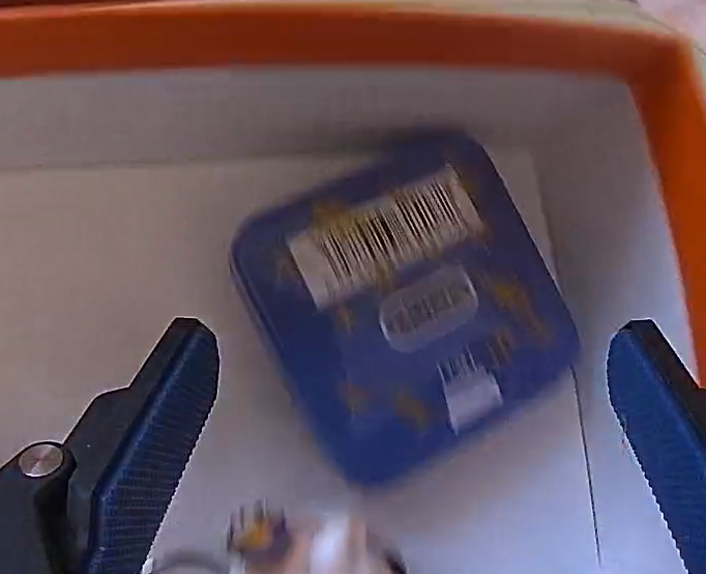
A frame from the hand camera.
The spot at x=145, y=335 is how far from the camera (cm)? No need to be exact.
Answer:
13
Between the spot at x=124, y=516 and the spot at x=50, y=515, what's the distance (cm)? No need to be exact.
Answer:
1
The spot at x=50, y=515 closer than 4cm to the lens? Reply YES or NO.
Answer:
NO
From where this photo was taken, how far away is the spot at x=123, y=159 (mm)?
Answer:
133
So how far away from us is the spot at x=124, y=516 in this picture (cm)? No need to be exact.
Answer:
8
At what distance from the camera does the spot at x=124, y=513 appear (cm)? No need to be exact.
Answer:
8
